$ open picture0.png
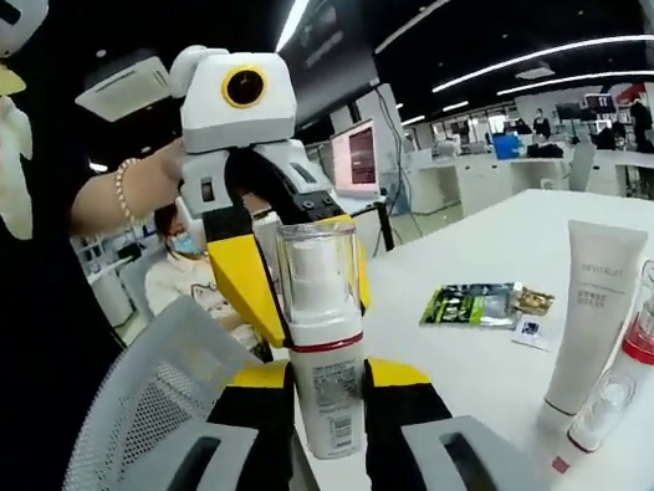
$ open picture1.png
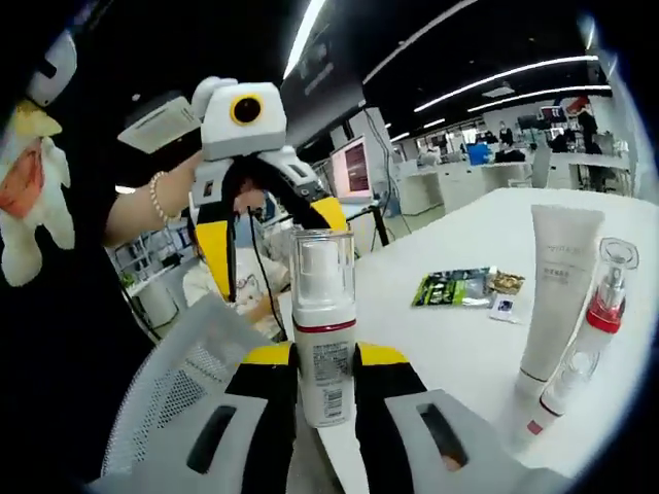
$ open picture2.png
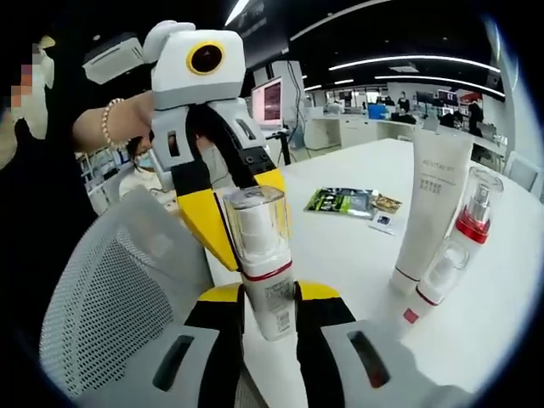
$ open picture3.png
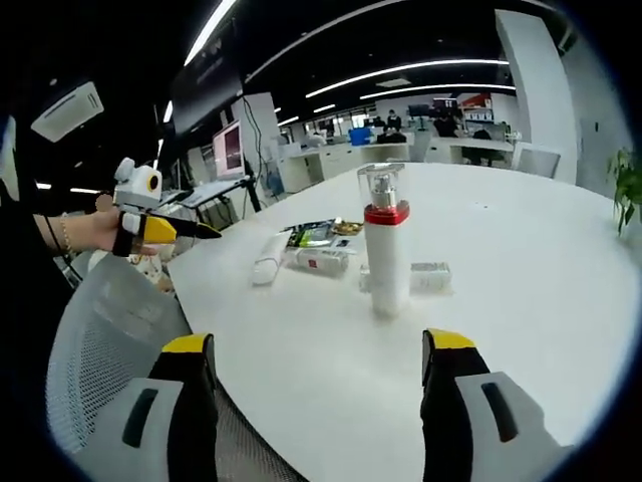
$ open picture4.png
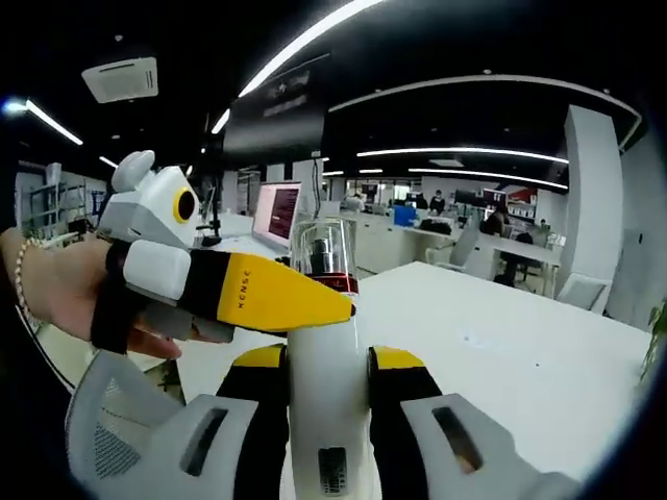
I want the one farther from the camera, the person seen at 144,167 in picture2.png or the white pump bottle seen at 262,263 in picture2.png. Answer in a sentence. Given the person seen at 144,167 in picture2.png and the white pump bottle seen at 262,263 in picture2.png, the farther one from the lens is the person.
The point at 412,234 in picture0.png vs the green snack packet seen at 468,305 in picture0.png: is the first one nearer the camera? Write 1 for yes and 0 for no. 0
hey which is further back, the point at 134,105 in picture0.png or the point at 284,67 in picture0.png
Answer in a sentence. Looking at the point at 134,105 in picture0.png and the point at 284,67 in picture0.png, the one further back is the point at 134,105 in picture0.png.
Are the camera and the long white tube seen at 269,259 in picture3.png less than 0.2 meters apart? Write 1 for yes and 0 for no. 0
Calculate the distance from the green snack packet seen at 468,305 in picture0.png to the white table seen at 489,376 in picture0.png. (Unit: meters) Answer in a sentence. The estimated distance from the white table seen at 489,376 in picture0.png to the green snack packet seen at 468,305 in picture0.png is 0.15 meters.
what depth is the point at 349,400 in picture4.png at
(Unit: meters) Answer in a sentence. The point at 349,400 in picture4.png has a depth from the camera of 0.08 meters.
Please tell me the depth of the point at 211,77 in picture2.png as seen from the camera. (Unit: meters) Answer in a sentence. Relative to the camera, the point at 211,77 in picture2.png sits at a depth of 0.11 meters.
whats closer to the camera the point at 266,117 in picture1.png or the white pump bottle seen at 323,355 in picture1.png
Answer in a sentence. Depth-wise, of the point at 266,117 in picture1.png and the white pump bottle seen at 323,355 in picture1.png, the nearer is the white pump bottle seen at 323,355 in picture1.png.
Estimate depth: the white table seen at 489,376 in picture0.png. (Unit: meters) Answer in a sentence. The estimated depth of the white table seen at 489,376 in picture0.png from the camera is 0.23 meters.
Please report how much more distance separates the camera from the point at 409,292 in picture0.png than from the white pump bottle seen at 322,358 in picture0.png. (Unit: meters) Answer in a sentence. Taking the white pump bottle seen at 322,358 in picture0.png as the reference, the point at 409,292 in picture0.png is farther away by 0.38 meters.
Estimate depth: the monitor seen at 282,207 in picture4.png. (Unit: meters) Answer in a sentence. The monitor seen at 282,207 in picture4.png appears at a camera distance of 0.76 meters.
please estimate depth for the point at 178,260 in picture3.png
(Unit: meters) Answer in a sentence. The distance from the camera to the point at 178,260 in picture3.png is 0.56 meters.
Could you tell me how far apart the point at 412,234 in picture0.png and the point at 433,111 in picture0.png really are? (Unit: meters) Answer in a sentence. The actual distance between the point at 412,234 in picture0.png and the point at 433,111 in picture0.png is close to 3.50 meters.
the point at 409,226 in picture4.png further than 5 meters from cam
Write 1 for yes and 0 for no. 0
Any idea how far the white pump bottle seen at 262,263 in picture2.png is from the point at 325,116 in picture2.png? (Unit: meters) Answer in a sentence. The distance from the white pump bottle seen at 262,263 in picture2.png to the point at 325,116 in picture2.png is 3.89 meters.
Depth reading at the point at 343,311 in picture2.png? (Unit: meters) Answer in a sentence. Seen from the camera, the point at 343,311 in picture2.png lies at a depth of 0.07 meters.
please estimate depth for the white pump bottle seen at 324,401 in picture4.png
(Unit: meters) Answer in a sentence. The distance between the lens and the white pump bottle seen at 324,401 in picture4.png is 0.08 meters.
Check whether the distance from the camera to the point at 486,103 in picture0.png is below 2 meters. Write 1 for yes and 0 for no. 0
